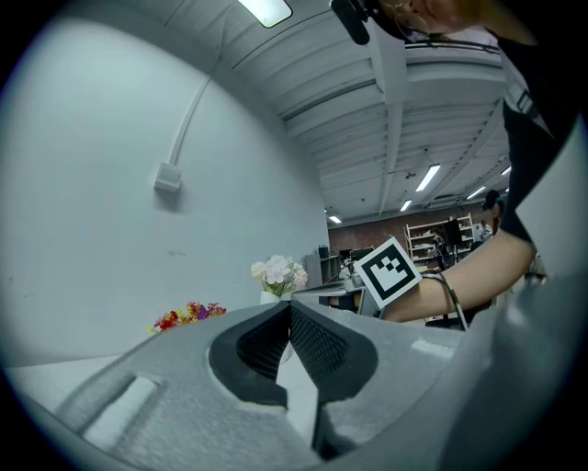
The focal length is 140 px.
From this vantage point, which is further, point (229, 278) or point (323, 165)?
point (323, 165)

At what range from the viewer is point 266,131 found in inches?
41.79

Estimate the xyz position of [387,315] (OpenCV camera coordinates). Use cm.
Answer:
(12.3, 10.7, 14.5)

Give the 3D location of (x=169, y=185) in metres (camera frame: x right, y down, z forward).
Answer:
(-0.425, -0.169, 0.370)

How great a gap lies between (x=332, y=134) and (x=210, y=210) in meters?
2.036

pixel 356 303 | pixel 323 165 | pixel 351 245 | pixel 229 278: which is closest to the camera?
pixel 356 303

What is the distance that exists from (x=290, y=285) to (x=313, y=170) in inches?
83.91

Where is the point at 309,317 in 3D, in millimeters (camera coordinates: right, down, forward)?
(10, 53, 80)

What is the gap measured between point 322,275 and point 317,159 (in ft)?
6.560

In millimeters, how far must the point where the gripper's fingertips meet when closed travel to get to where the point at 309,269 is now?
1133

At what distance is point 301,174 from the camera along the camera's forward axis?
1601 millimetres

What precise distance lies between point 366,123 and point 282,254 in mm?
2110

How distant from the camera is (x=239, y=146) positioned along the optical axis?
2.470ft

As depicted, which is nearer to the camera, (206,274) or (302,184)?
(206,274)

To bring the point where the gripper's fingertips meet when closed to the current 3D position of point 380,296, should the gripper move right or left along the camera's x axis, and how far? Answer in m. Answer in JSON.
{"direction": "right", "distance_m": 0.095}

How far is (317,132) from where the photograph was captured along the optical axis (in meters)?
1.700

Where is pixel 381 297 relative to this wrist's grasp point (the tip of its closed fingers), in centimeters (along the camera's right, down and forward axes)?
(9.6, 2.1, 2.9)

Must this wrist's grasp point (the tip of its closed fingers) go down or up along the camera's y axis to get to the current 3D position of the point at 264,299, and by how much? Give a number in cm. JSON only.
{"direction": "down", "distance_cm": 11.3}

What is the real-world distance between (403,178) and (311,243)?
3121mm

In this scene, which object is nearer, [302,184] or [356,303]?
[356,303]

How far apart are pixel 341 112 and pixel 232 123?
1169 millimetres

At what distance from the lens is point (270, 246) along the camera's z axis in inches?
34.91

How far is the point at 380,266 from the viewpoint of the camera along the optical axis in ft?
0.490

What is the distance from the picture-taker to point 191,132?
0.474m

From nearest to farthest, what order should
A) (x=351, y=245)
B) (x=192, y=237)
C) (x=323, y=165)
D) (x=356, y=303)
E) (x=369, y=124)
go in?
(x=356, y=303), (x=192, y=237), (x=369, y=124), (x=323, y=165), (x=351, y=245)

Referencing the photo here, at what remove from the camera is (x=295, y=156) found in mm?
1531

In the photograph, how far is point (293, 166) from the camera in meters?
1.435
